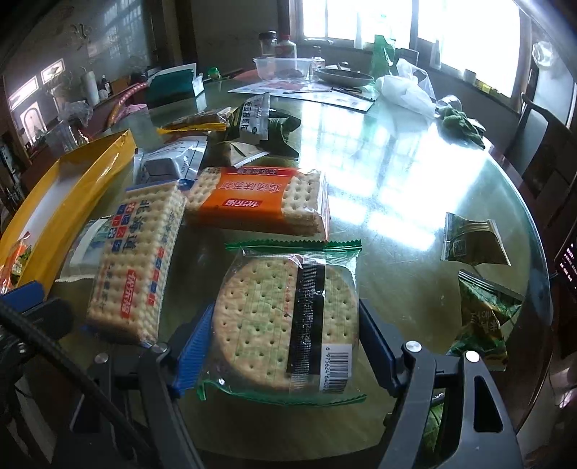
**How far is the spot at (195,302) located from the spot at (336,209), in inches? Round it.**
6 inches

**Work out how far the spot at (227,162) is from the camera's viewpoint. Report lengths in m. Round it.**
0.17 metres

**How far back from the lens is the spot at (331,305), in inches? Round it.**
4 inches

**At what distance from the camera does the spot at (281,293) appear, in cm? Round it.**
11 centimetres

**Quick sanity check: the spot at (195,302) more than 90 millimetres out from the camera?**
Yes

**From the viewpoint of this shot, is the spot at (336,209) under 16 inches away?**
Yes

